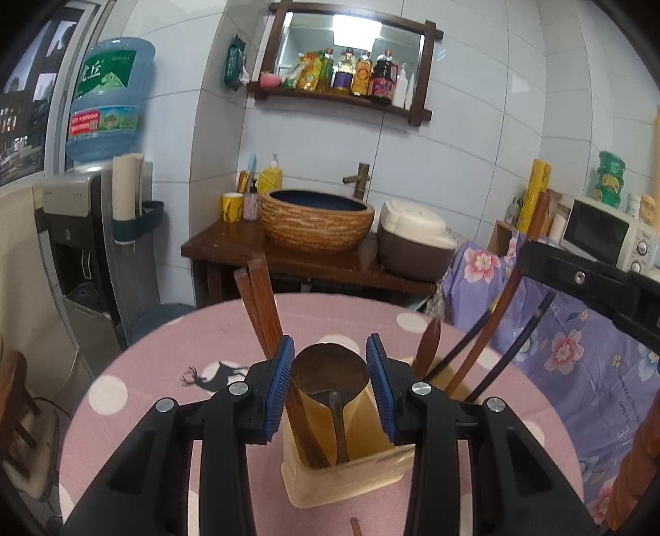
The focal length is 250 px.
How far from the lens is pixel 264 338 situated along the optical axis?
5.18 inches

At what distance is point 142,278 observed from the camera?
699 millimetres

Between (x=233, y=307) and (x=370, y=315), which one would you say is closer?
(x=233, y=307)

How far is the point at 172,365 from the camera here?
0.304 metres

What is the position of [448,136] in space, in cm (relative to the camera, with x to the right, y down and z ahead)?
(52.7, -62.9, 92.1)

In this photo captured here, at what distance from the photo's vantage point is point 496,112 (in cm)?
83.2

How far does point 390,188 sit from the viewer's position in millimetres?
1045

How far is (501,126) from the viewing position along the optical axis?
863mm

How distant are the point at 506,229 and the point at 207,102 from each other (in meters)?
1.349

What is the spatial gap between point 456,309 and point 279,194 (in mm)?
724

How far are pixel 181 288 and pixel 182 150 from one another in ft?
1.599

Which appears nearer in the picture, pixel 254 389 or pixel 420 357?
pixel 254 389

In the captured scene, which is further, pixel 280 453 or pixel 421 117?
pixel 421 117

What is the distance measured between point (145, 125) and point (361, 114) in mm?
835

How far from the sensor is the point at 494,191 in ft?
3.347

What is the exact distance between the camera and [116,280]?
55.6 centimetres

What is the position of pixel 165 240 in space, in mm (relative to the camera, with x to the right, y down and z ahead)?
(-569, -125, 734)

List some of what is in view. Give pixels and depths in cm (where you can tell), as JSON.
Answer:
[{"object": "cream plastic utensil holder", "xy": [351, 473], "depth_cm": 12.3}, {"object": "rice cooker", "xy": [412, 239], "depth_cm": 63.5}, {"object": "pink table", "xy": [164, 354], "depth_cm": 31.8}, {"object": "water dispenser", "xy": [90, 230]}, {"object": "floral purple cloth", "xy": [578, 337]}, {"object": "dark wooden spoon", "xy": [330, 371], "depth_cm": 12.4}]
